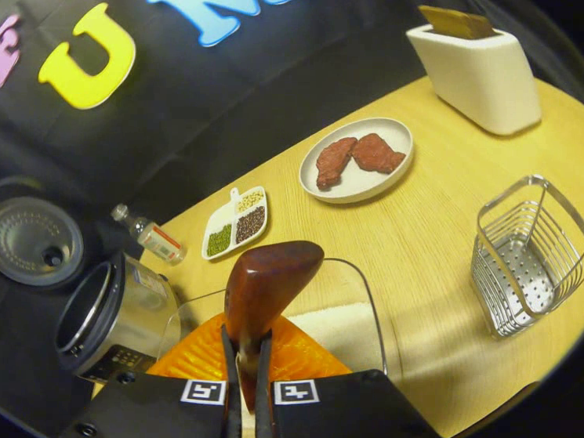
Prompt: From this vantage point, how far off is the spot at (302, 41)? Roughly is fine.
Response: 0.45 metres

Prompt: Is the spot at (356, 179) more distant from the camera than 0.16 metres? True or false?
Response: true

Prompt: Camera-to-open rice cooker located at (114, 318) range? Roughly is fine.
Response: 0.20 metres

